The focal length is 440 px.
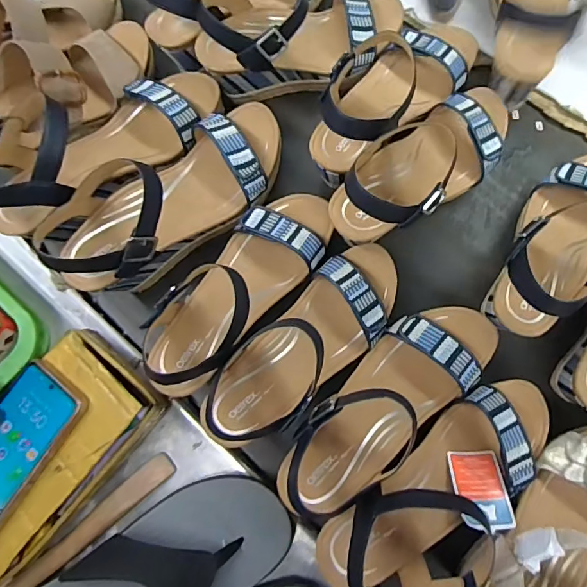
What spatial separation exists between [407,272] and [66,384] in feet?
1.171

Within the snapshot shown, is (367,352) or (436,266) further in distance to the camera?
(436,266)

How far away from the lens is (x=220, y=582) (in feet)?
1.332

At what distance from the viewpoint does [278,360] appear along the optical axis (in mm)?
419

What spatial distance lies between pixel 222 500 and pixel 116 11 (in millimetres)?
596

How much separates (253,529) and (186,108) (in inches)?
16.88

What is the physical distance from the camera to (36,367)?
0.432 m

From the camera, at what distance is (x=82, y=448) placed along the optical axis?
1.330ft

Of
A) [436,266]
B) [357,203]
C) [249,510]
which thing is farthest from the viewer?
[436,266]

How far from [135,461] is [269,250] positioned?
25.4 centimetres

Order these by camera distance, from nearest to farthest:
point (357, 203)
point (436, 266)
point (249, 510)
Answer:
point (357, 203), point (249, 510), point (436, 266)

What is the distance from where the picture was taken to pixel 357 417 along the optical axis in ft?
1.343

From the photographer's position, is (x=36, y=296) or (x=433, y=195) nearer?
(x=433, y=195)

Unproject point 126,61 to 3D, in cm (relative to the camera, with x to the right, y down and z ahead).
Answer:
(-19.2, -27.1, 52.0)

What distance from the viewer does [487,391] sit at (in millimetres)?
409

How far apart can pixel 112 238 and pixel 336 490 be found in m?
0.320

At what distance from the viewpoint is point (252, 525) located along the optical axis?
1.386ft

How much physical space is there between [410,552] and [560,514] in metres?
0.150

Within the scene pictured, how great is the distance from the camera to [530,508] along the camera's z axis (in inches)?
15.44

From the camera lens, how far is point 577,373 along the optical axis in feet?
1.258

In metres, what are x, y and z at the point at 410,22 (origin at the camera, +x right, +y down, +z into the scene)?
(0.152, -0.350, 0.548)

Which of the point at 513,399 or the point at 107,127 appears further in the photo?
the point at 107,127

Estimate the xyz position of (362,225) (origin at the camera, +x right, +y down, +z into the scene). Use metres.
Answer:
(0.068, -0.067, 0.424)
